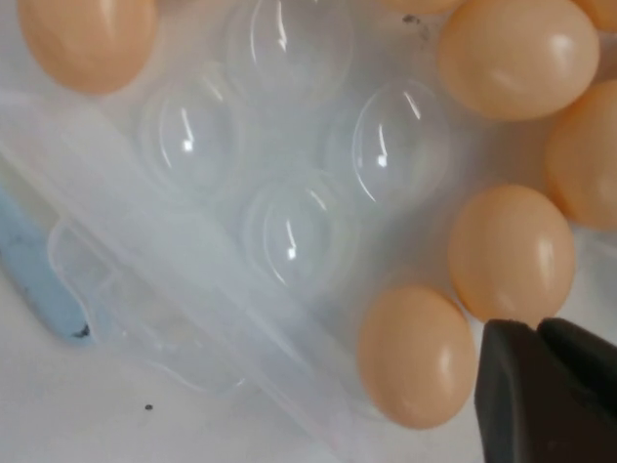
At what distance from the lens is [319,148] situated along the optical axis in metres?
0.239

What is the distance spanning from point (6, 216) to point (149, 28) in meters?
0.095

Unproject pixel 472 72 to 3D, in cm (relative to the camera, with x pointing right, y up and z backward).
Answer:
(5.6, 5.5, -20.7)

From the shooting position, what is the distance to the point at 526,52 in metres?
0.199

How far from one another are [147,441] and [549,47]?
0.723ft

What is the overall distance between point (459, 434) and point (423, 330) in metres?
0.083

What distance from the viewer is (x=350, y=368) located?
25.4cm

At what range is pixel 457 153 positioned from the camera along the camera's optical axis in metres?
0.241

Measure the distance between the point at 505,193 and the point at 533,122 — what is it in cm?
4.3

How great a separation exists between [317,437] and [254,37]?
0.168 meters

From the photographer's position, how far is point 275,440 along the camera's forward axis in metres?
0.258

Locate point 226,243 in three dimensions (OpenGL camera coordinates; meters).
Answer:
(-0.034, -0.005, -0.245)

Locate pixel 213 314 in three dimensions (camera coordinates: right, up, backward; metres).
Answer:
(-0.040, -0.035, -0.249)

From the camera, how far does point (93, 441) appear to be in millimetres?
256

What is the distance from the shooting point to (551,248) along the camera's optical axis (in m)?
0.206

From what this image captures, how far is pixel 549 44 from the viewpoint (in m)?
0.200

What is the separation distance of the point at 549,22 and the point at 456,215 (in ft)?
0.260

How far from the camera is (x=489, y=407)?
0.360ft
